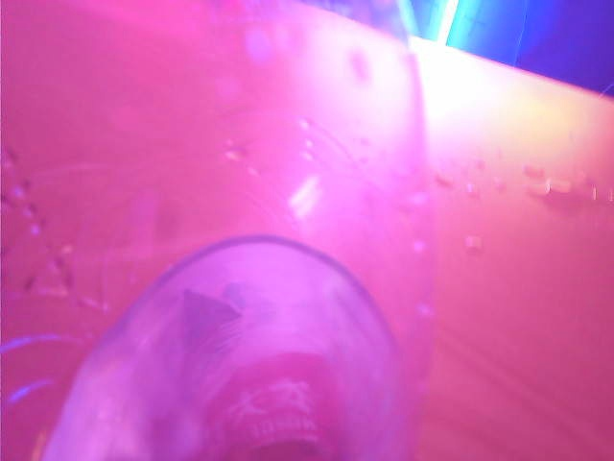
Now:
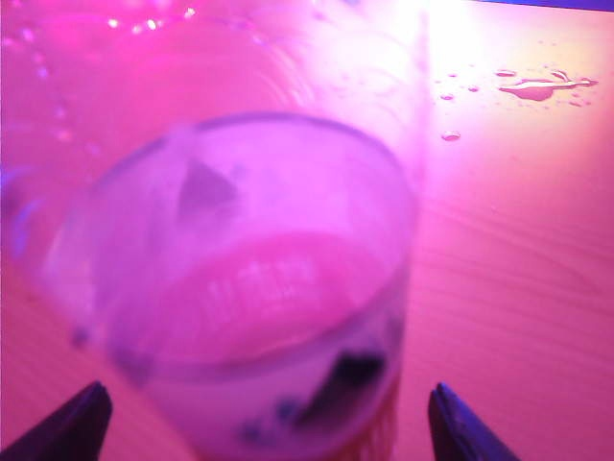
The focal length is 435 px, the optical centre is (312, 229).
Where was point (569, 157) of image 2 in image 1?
[594, 298]
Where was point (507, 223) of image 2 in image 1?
[529, 379]
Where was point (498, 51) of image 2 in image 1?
[527, 137]
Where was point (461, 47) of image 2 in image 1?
[490, 124]
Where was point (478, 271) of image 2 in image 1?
[496, 442]
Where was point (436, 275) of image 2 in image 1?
[453, 441]
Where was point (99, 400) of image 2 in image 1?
on the gripper
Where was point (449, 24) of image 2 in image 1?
[479, 90]
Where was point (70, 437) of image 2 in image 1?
on the gripper
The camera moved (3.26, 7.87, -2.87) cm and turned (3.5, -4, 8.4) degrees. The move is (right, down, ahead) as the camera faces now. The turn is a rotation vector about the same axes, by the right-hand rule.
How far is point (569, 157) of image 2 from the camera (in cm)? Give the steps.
Match in image 1: (594, 298)
Lens distortion: small
Without the rotation = (594, 298) rotated by (-3.5, 4, -8.4) degrees = (652, 283)
Parallax in y = 283 − 157 = 126 px
Pixels from centre = 283 − 229 = 54 px
Depth = (focal length × move down − pixels from centre × move ahead) / parallax = (435 × 7.87 − 54 × (-2.87)) / 126 = (3423.45 − (-154.98)) / 126 = 3578.43 / 126 = 28.4 cm
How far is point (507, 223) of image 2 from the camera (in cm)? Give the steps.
Match in image 1: (529, 379)
Lens distortion: small
Without the rotation = (529, 379) rotated by (-3.5, 4, -8.4) degrees = (597, 378)
Parallax in y = 378 − 223 = 155 px
Pixels from centre = 378 − 229 = 149 px
Depth = (focal length × move down − pixels from centre × move ahead) / parallax = (435 × 7.87 − 149 × (-2.87)) / 155 = (3423.45 − (-427.63)) / 155 = 3851.08 / 155 = 24.8 cm
